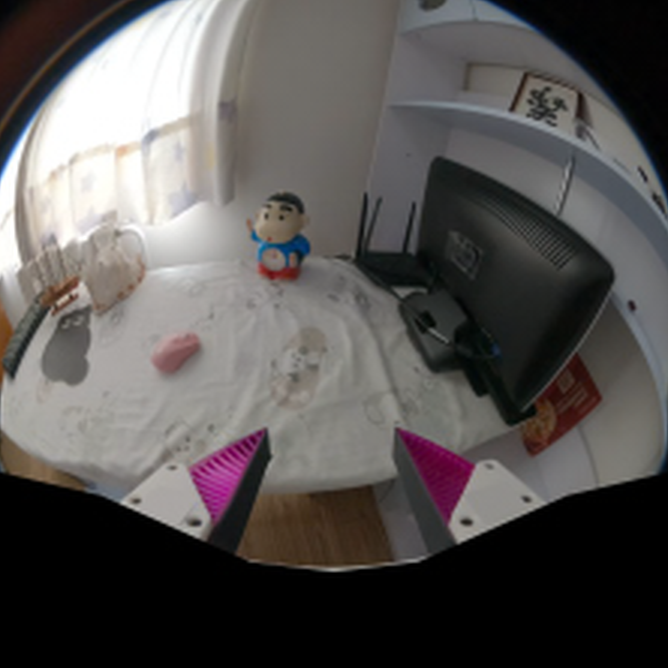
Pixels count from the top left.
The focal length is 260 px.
> i need the depth for the white table at (299, 389)
I need it in metres.
Roughly 0.46 meters.
> Depth of the black monitor at (516, 275) from the viewer? I need it in metres.
I'd say 0.34 meters.
> I want the one farther from the camera, pixel (401, 203) or pixel (395, 302).
It's pixel (401, 203).
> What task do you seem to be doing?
I seem to be reaching over a desk with an open, empty gripper, perhaps to pick up or tidy something on it.
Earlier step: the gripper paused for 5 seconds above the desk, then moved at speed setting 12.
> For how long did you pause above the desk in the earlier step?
I paused above the desk for 5 seconds.
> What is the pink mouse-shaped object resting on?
The table's patterned white cloth
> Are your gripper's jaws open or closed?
Open
